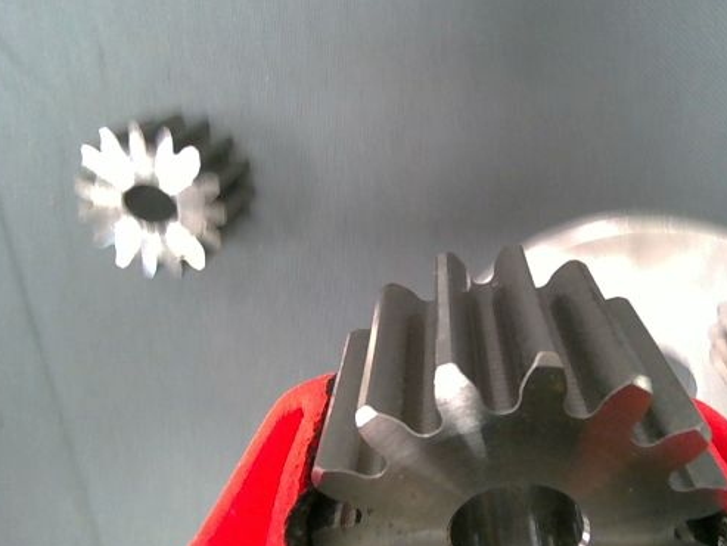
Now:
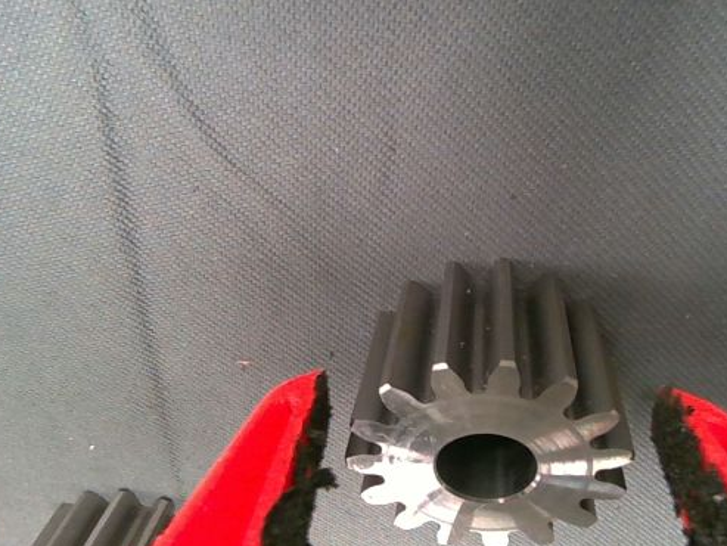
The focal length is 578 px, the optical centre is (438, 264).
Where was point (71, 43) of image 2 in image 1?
out of view
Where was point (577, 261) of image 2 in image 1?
[211, 95]
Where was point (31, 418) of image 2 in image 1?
out of view
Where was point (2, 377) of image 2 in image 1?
out of view
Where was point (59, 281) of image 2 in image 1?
out of view
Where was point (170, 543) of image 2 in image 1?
on the gripper
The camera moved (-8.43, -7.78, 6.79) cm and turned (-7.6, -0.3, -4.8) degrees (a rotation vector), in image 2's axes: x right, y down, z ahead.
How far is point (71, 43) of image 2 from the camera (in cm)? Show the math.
Match in image 1: out of view, so can't triangulate
Depth ≈ 8.2 cm
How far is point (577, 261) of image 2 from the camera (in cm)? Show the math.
Match in image 1: (211, 95)
Lens distortion: small
Corrected for the turn = (211, 95) rotated by (7.6, 0.3, 4.8) degrees = (222, -11)
Shift in x = 222 - 577 = -355 px
Pixels from centre = 222 - 438 = -216 px
Depth = (focal length · move right - pixels from centre · move ahead) / shift = (578 · (-8.43) - (-216) · 6.79) / (-355) = (-4872.54 - (-1466.64)) / (-355) = -3405.9 / (-355) = 9.6 cm
